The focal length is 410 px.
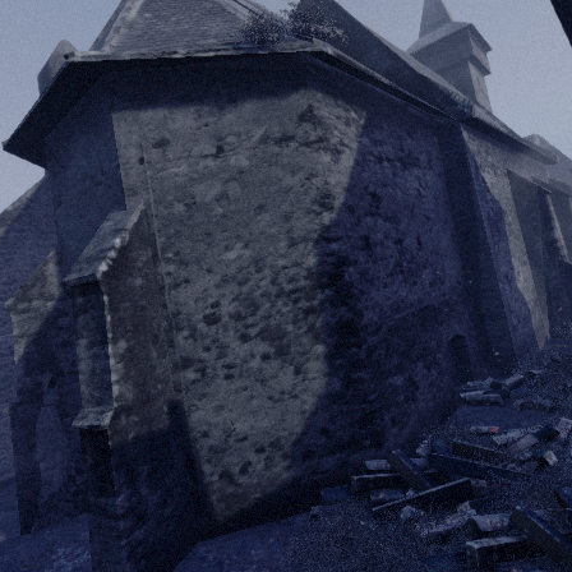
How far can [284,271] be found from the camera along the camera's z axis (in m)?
6.63

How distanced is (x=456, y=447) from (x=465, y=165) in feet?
24.8

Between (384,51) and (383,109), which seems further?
(384,51)

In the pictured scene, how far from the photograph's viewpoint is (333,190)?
22.4 feet

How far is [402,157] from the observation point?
9.17 meters

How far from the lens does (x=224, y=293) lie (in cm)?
650

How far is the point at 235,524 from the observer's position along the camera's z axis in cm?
649

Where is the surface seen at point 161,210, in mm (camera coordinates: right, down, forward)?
(-1979, -1232, 6398)

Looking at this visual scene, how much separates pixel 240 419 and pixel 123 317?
2.38 meters

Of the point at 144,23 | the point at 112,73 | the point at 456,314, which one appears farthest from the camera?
the point at 456,314

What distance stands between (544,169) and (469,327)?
14.0 m

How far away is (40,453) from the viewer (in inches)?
309

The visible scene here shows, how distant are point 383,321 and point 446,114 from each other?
251 inches

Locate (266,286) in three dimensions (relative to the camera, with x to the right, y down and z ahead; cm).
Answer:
(-32, -2, 659)

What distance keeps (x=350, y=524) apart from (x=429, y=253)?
19.8ft

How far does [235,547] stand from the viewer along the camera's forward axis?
6.13m

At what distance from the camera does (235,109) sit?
656cm

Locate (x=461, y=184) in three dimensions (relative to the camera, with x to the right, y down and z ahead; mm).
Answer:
(4819, -2827, 10984)

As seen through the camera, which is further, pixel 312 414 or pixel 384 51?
pixel 384 51

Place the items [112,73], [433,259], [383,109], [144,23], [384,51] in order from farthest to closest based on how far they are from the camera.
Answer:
1. [384,51]
2. [433,259]
3. [383,109]
4. [144,23]
5. [112,73]

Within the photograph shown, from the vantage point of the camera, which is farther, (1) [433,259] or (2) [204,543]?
(1) [433,259]

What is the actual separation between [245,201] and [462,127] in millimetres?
7655

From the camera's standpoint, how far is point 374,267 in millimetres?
7467
